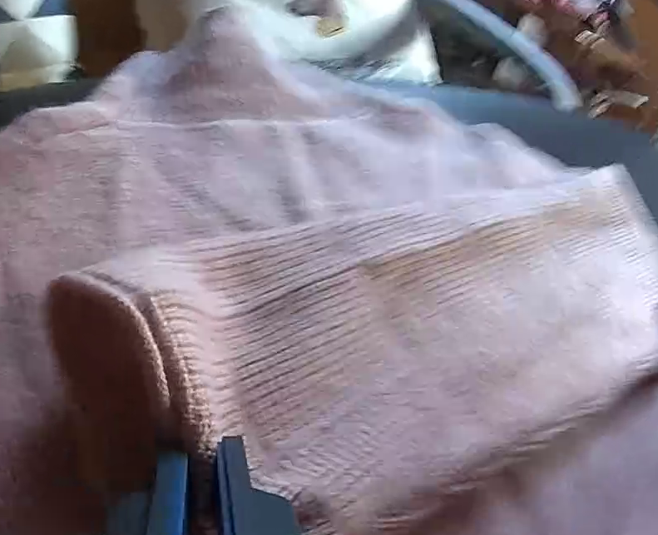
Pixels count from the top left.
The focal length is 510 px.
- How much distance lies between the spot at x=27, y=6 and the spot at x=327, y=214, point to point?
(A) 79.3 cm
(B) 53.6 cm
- (B) 53.6 cm
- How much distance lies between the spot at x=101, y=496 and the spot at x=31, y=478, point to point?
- 2.0 cm
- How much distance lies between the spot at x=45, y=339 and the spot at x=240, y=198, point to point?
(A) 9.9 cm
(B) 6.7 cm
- (A) 9.9 cm
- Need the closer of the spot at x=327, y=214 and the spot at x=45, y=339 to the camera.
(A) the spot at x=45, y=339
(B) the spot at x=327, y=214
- (A) the spot at x=45, y=339
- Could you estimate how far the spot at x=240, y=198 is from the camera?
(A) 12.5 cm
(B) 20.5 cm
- (B) 20.5 cm
